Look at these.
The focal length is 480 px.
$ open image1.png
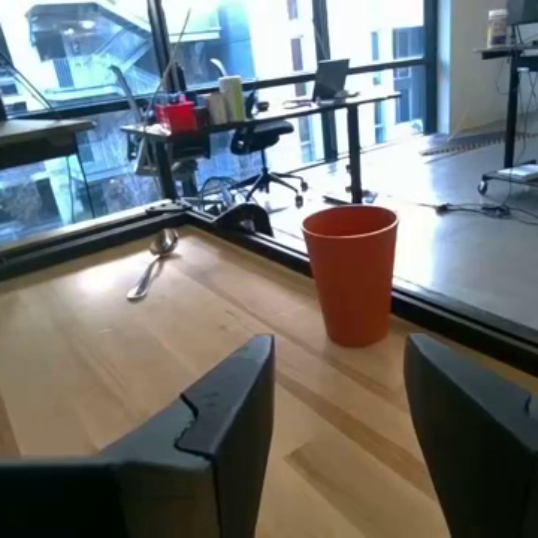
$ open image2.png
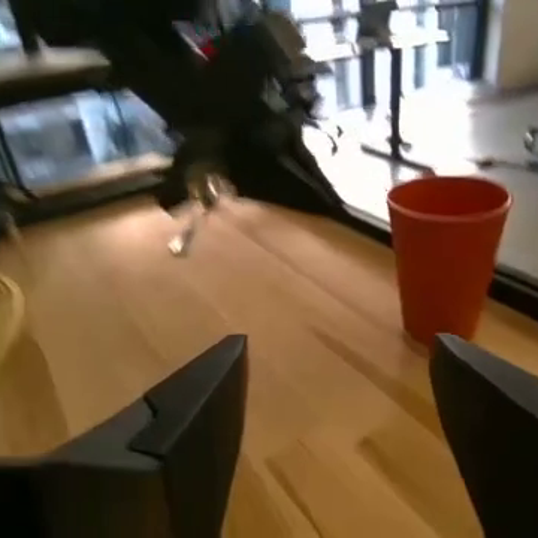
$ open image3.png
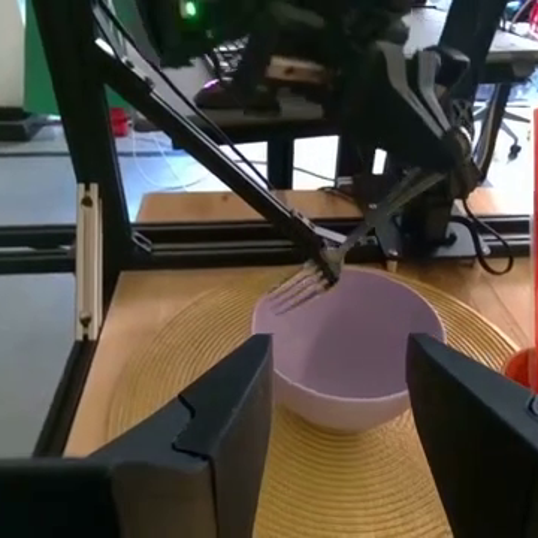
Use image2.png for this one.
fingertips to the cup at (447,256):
211 mm.
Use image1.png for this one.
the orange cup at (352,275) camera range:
378 mm.
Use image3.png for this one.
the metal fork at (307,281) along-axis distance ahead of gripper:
291 mm.
